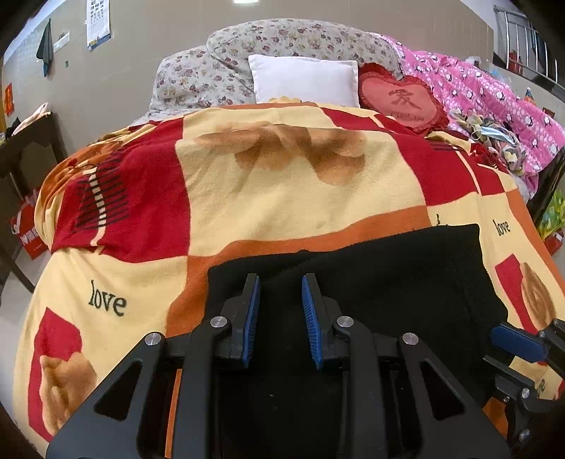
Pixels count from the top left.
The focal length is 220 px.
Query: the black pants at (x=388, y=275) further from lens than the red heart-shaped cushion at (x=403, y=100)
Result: no
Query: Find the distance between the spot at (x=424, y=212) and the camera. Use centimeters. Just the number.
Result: 17.4
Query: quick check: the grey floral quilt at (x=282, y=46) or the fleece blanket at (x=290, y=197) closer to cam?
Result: fleece blanket
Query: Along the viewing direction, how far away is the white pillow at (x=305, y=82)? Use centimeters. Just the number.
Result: 59.5
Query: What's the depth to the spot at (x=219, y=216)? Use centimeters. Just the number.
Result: 18.8
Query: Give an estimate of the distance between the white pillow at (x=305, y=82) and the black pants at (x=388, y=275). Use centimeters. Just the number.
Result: 70.8
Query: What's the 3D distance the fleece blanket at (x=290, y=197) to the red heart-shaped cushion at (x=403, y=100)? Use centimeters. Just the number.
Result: 78.4
